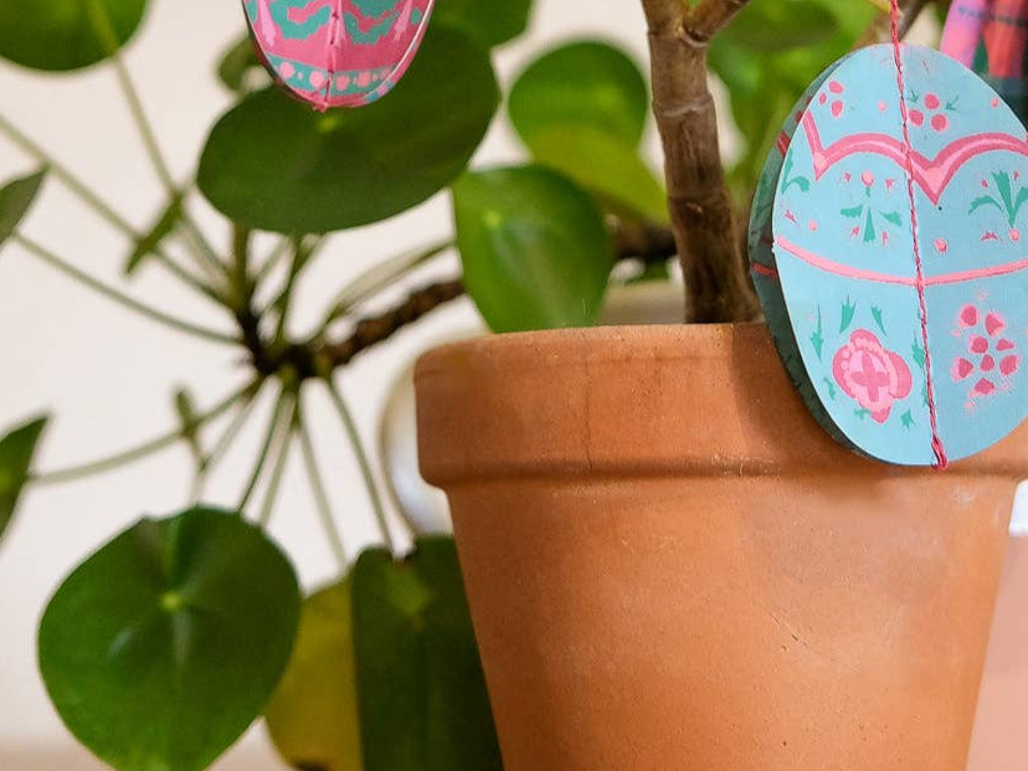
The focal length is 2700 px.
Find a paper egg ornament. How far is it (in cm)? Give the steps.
Pixel: (869, 258)
Opposite edges: (879, 45), (940, 462)
Span in the image = sqrt((940 - 879)^2 + (462 - 45)^2) = 421 px
True span ≈ 9.1 cm
Distance from the camera = focal length * true span / span in the image = 2700 * 9.1 / 421 = 58.4 cm
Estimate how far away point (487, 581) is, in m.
0.609
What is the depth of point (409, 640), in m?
0.698
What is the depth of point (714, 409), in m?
0.578
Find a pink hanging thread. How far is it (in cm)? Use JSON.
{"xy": [898, 55], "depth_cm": 59.3}
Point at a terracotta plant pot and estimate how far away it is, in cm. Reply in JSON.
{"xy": [713, 601], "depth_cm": 58.0}
